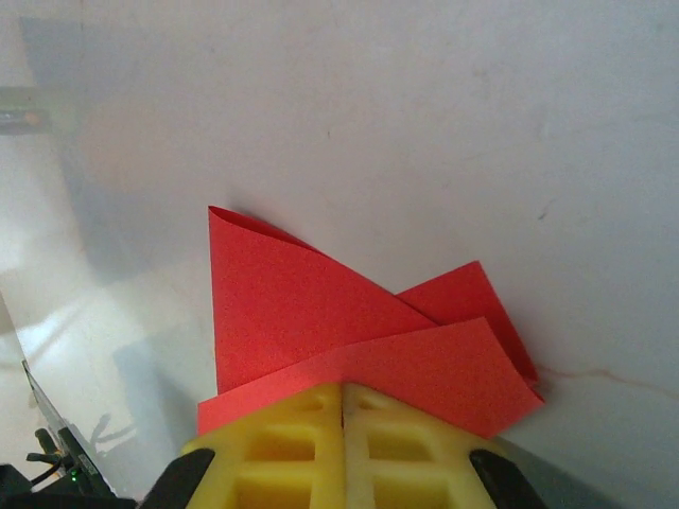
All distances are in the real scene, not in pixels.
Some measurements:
From the spot at pixel x=436, y=287 to the spot at pixel x=344, y=60 it is 4.1 cm.
Of the spot at pixel x=436, y=287 and the spot at pixel x=156, y=263, the more distant from the viewpoint is the spot at pixel x=156, y=263.
The distance between the lens and the spot at pixel x=344, y=60 is 6.9 cm.
The spot at pixel x=349, y=190 has a depth from the camera of 7.7 cm.
The z-distance from the camera to the spot at pixel x=106, y=417 is 30.7 cm.
Along the camera's viewing axis, the spot at pixel x=442, y=458 is 6.2 cm out.
The camera depth at the spot at pixel x=588, y=461 is 6.0 cm.
